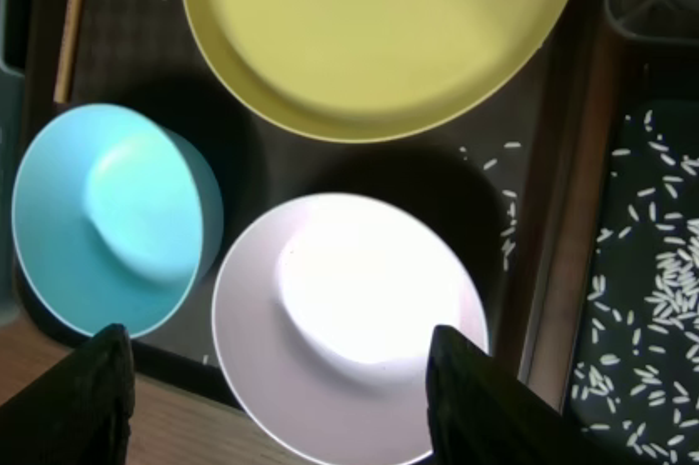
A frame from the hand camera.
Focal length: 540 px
gripper aperture needed for the light blue bowl at <117, 202>? Round it.
11 cm

Say the depth of the light blue bowl at <117, 202>. Round it.
32 cm

